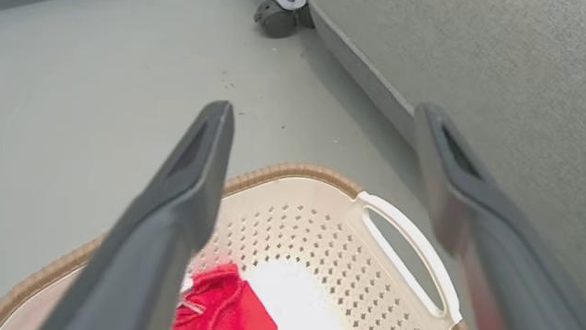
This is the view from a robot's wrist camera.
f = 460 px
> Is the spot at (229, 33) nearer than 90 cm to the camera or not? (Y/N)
Y
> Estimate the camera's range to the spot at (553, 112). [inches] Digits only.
13.6
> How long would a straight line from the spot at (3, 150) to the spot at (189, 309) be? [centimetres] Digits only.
29.1
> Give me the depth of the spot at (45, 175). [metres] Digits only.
0.513
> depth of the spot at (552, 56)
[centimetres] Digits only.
33.1
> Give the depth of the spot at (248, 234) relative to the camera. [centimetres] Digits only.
42.2
